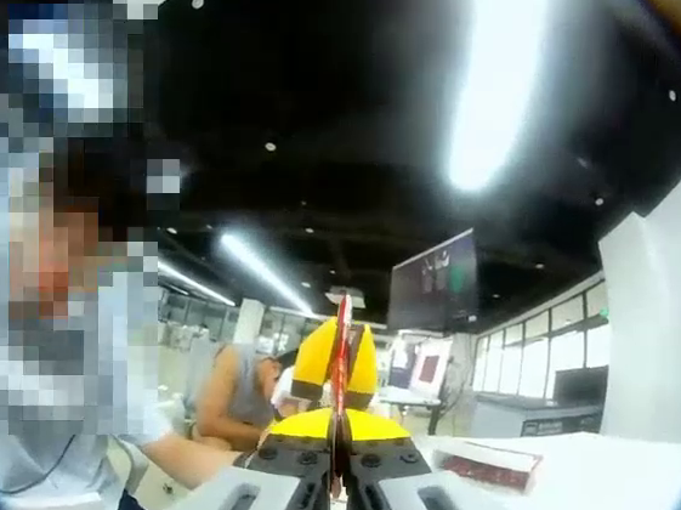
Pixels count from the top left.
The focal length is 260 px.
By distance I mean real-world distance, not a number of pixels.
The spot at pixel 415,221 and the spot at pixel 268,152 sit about 1.69 meters from each other.
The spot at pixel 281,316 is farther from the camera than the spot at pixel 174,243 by 1.65 meters.
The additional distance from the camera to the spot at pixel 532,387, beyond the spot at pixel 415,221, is 0.41 meters.
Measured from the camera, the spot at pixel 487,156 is 1.46 meters away.
